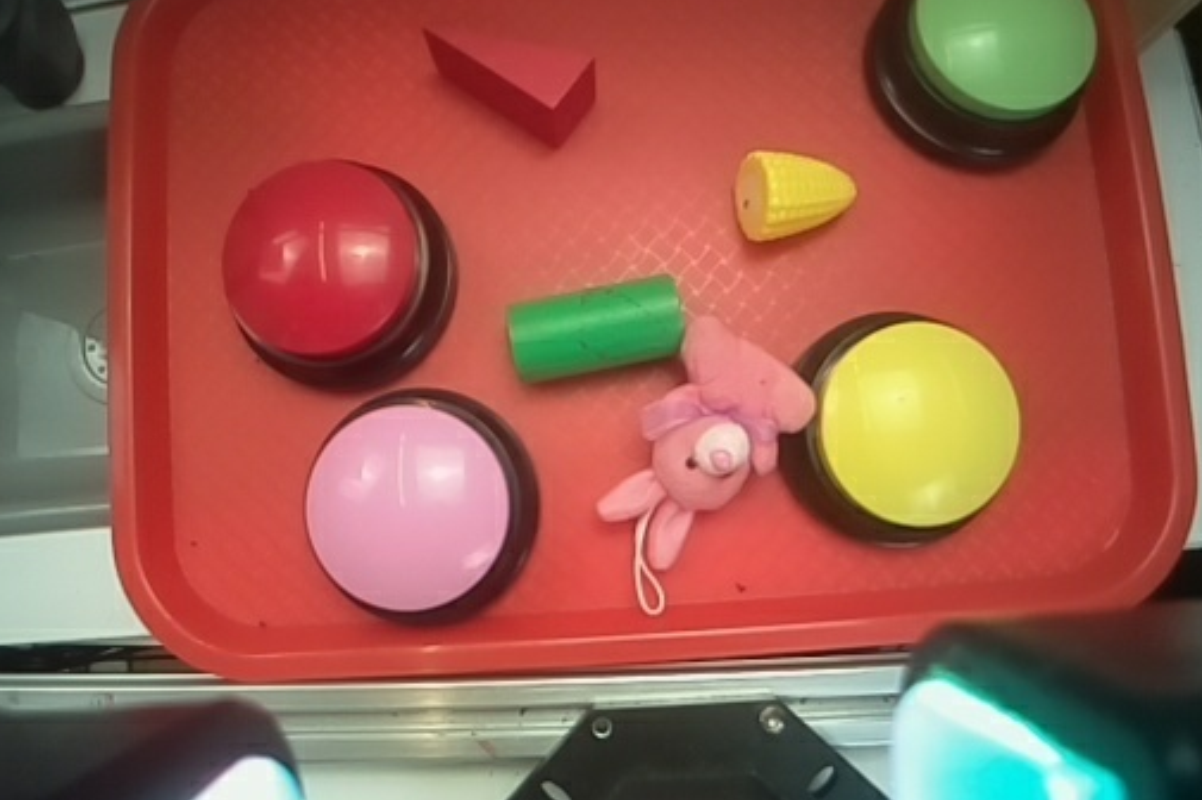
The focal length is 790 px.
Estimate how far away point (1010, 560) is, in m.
0.30
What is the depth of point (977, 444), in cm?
27.8
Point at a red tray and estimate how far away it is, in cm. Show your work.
Pixel: (720, 5)
Endpoints: (112, 317), (1164, 236)
Apparent span = sqrt((1164 - 112)**2 + (317 - 236)**2) = 1055 px
Actual span ~ 41.7 cm
Depth = focal length * actual span / apparent span = 790 * 41.7 / 1055 = 31.2 cm
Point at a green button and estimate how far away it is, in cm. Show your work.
Pixel: (1005, 29)
Endpoints: (914, 5), (1094, 59)
Apparent span = sqrt((1094 - 914)**2 + (59 - 5)**2) = 188 px
Actual span ~ 7.1 cm
Depth = focal length * actual span / apparent span = 790 * 7.1 / 188 = 29.8 cm
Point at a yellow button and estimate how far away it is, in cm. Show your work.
Pixel: (919, 403)
Endpoints: (919, 322), (919, 527)
Apparent span = 527 - 322 = 205 px
Actual span ~ 7.3 cm
Depth = focal length * actual span / apparent span = 790 * 7.3 / 205 = 28.1 cm
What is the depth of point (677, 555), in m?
0.30
